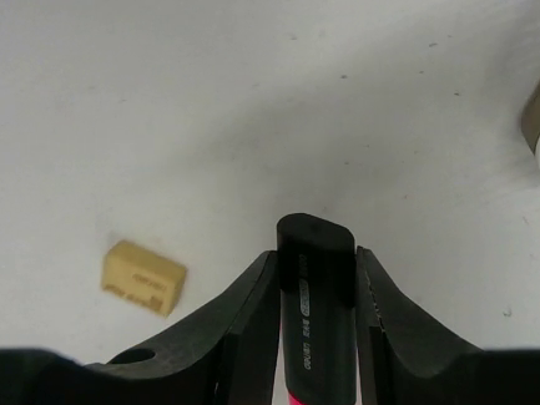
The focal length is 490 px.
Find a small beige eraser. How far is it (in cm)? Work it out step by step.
Pixel: (141, 276)
Opposite edges: (103, 260), (179, 293)
Size in pixels = √((179 − 103)² + (293 − 260)²) = 83 px
Physical size ≈ 3.5 cm
Distance from the camera = focal length × physical size / size in pixels = 490 × 3.5 / 83 = 20.7 cm
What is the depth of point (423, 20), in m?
0.15
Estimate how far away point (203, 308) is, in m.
0.10
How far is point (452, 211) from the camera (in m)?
0.18
